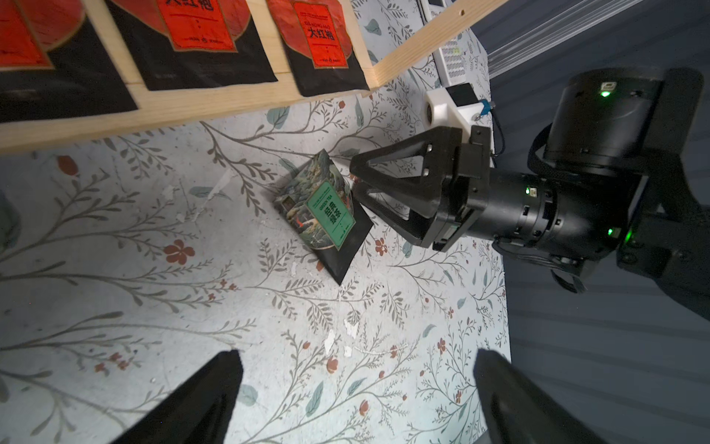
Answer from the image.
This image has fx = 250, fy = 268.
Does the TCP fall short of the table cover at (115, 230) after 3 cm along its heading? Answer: yes
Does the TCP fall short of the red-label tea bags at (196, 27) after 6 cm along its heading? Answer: yes
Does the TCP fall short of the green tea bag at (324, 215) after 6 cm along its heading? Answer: yes
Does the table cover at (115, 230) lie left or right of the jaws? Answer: left
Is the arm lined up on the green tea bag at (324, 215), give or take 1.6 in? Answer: yes
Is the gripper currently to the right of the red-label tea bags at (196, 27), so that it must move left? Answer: yes
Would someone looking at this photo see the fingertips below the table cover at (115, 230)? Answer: yes
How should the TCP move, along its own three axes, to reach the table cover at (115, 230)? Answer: left 12.7 cm, up 2.5 cm, forward 5.3 cm
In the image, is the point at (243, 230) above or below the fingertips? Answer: above
